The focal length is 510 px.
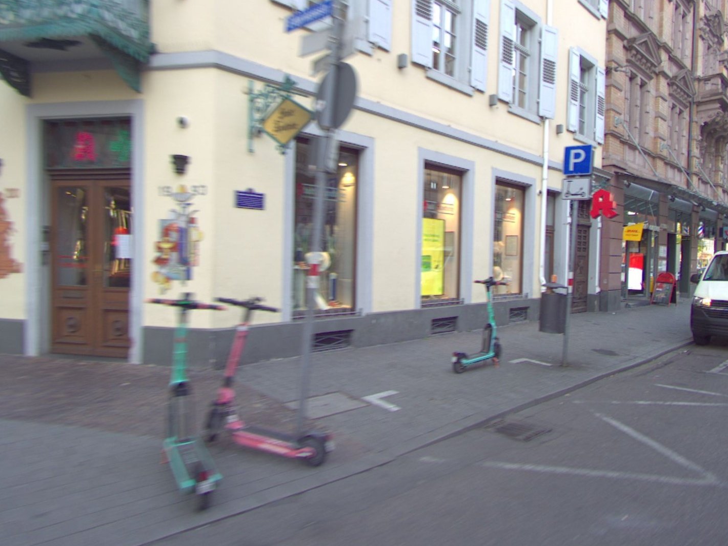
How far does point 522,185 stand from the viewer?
464 inches

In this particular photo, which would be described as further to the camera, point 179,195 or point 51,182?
point 51,182

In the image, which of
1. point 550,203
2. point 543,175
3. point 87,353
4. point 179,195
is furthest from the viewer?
point 550,203

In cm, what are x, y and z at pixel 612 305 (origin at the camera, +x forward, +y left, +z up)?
(1466, -714, -90)

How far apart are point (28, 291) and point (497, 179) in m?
8.64

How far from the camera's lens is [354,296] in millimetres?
8243

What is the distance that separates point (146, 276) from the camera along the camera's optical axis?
6.45 m

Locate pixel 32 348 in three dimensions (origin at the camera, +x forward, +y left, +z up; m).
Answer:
(6.79, 4.42, -0.96)

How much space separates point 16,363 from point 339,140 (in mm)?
5036

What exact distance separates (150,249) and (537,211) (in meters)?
8.81

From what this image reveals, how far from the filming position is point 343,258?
8573 mm

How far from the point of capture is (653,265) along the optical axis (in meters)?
17.1

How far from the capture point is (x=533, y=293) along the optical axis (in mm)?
11950

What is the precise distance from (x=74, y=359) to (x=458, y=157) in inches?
280

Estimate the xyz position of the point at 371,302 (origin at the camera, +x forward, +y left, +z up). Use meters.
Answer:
(8.20, -0.13, -0.45)

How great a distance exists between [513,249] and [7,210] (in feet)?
32.9

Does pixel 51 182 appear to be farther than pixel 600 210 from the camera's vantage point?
No

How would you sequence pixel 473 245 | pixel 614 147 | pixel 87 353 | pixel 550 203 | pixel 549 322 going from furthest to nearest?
pixel 614 147, pixel 550 203, pixel 473 245, pixel 549 322, pixel 87 353

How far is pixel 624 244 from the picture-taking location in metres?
15.1

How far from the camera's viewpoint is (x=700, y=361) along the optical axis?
814 centimetres

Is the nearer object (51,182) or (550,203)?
(51,182)

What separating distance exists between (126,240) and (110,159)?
1055mm

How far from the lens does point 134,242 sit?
254 inches
